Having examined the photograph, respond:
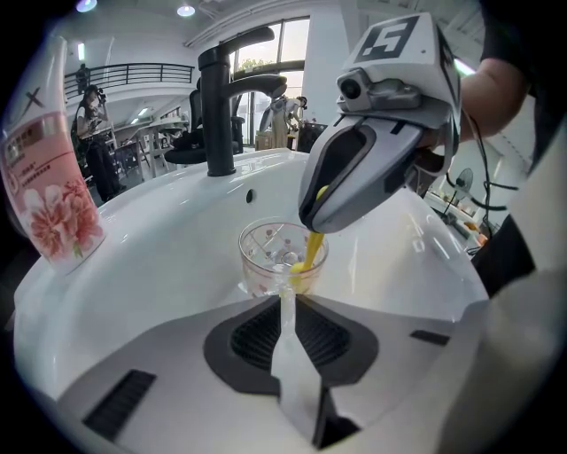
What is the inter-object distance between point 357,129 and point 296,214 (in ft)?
0.854

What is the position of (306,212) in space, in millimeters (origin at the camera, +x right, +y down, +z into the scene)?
(17, -12, 105)

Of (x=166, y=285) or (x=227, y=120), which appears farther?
(x=227, y=120)

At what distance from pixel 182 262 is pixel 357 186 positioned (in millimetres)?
158

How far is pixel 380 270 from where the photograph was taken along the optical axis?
209 millimetres

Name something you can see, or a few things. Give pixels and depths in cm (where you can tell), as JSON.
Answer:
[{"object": "clear cup", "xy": [282, 258]}, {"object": "stiff yellow brush", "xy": [310, 252], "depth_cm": 12.1}]

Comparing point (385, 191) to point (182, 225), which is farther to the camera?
point (182, 225)

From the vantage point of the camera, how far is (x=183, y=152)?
0.706 meters

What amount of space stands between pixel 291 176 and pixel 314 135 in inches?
111.46

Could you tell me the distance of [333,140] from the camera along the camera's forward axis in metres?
0.103

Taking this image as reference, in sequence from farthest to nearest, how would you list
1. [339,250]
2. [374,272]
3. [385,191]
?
[339,250] > [374,272] > [385,191]

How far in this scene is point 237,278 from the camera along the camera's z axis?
0.600 feet

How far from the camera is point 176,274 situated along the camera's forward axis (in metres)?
0.101

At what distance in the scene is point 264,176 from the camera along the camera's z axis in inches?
8.47

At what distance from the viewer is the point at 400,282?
18.5 cm

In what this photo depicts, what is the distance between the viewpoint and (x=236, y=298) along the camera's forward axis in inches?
6.53

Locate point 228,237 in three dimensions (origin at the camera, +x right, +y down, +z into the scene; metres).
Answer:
(-0.073, 0.012, 0.162)

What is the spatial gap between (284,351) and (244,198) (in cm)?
20.0
